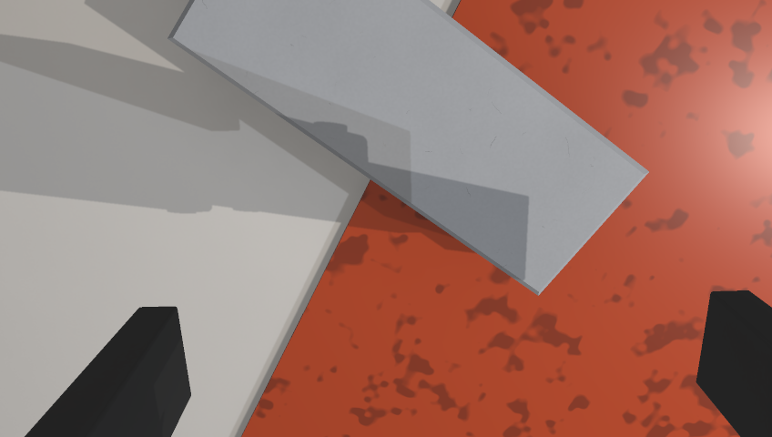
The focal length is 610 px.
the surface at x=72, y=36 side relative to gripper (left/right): Left.
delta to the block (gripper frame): Left 0.2 centimetres; up 4.0 centimetres; forward 4.0 centimetres.
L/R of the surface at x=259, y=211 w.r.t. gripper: Left.
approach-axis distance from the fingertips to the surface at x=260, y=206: 7.0 centimetres.
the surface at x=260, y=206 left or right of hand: Left.
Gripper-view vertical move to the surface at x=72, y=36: Up.
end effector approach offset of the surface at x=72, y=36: 7.0 centimetres.
